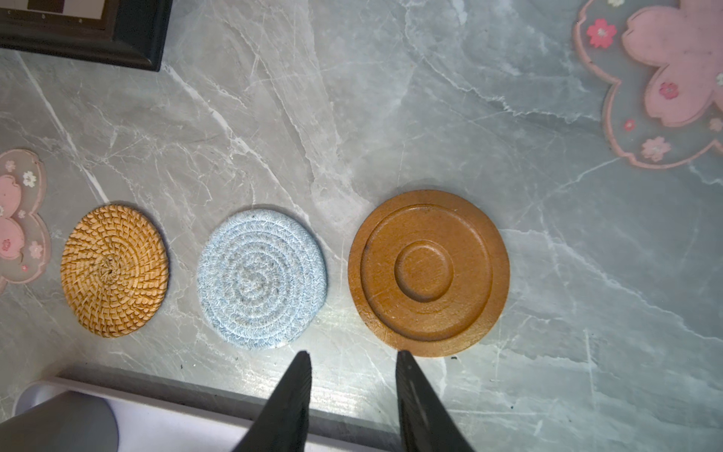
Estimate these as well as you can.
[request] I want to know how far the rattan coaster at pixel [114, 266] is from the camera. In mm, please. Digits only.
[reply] 224
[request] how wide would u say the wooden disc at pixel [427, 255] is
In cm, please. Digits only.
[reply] 11.1
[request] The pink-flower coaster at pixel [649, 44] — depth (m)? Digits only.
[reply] 0.166
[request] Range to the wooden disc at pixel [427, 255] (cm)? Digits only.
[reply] 18.5
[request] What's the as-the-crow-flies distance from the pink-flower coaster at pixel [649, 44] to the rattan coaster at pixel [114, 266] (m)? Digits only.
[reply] 0.436
